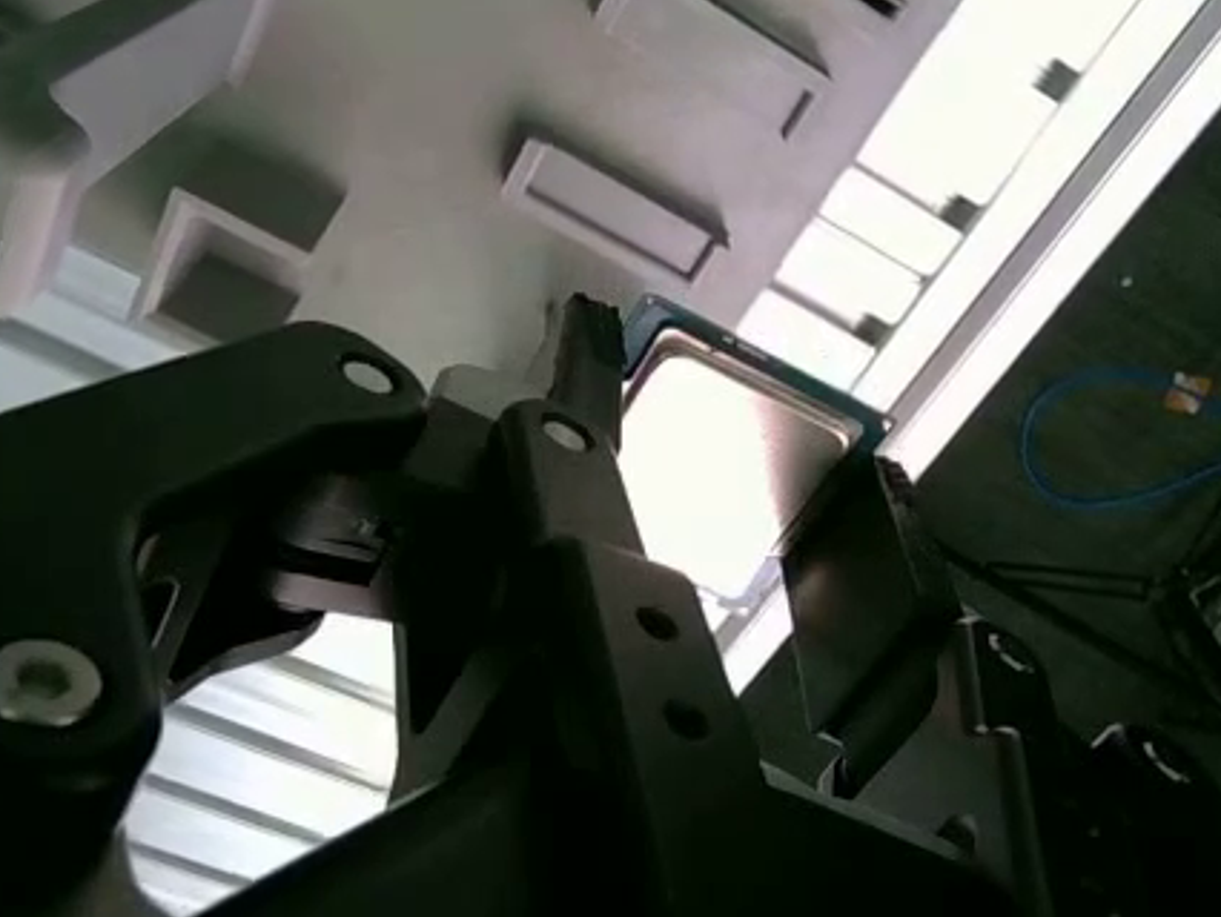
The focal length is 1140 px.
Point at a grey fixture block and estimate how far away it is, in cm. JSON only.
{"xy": [649, 7], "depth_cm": 25.8}
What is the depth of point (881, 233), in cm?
30.8
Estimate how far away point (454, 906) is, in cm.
6.8
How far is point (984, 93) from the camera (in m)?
0.29
